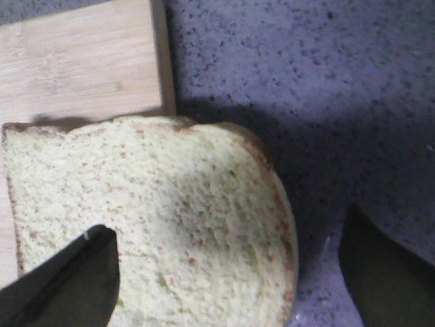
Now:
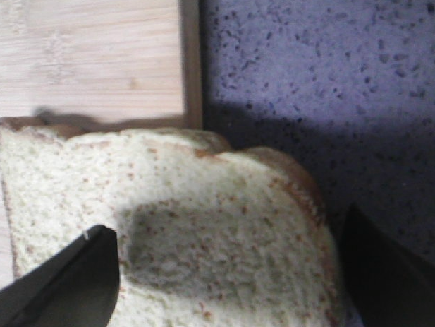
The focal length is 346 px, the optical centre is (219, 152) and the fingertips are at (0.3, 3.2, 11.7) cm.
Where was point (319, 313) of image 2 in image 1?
[276, 240]
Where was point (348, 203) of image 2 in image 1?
[293, 165]
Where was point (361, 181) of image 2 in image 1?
[300, 146]
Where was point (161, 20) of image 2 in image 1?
[139, 36]
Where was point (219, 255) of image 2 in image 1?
[197, 207]
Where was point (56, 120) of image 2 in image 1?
[54, 122]
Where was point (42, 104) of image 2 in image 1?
[40, 112]
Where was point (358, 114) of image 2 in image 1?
[292, 95]
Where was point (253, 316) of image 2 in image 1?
[228, 253]
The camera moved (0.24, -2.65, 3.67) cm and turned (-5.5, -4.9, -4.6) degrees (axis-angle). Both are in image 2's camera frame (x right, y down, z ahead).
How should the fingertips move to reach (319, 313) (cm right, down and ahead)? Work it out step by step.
Match in image 1: (276, 240)
Lens distortion: small
Corrected for the turn = (276, 240) rotated by (5.5, 4.9, 4.6) degrees = (299, 212)
Disparity in y = 212 - 313 = -101 px
Pixels from centre = 212 - 152 = 60 px
Depth = (focal length × move down - pixels from centre × move ahead) / disparity = (346 × (-2.65) - 60 × 3.67) / (-101) = (-916.9 - 220.2) / (-101) = -1137.1 / (-101) = 11.3 cm
Right of the camera = (x - centre x) × depth / focal length = (319 - 219) × 11.3 / 346 = 3.3 cm
Down from the camera = (y - centre y) × depth / focal length = (313 - 152) × 11.3 / 346 = 5.3 cm
From the fingertips = (right, down, depth) - fingertips = (3.3, 5.3, 11.3) - (0.3, 3.2, 11.7) = (3.0, 2.1, -0.4) cm
Would the fingertips close on that exact spot? no
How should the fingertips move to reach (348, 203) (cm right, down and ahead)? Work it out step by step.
Match in image 1: (293, 165)
Lens distortion: small
Corrected for the turn = (293, 165) rotated by (5.5, 4.9, 4.6) degrees = (325, 139)
Disparity in y = 139 - 203 = -64 px
Pixels from centre = 139 - 152 = -13 px
Depth = (focal length × move down - pixels from centre × move ahead) / disparity = (346 × (-2.65) - (-13) × 3.67) / (-64) = (-916.9 - (-47.71)) / (-64) = -869.19 / (-64) = 13.6 cm
Right of the camera = (x - centre x) × depth / focal length = (348 - 219) × 13.6 / 346 = 5.1 cm
Down from the camera = (y - centre y) × depth / focal length = (203 - 152) × 13.6 / 346 = 2.0 cm
From the fingertips = (right, down, depth) - fingertips = (5.1, 2.0, 13.6) - (0.3, 3.2, 11.7) = (4.8, -1.2, 1.9) cm
Would the fingertips close on that exact spot? no
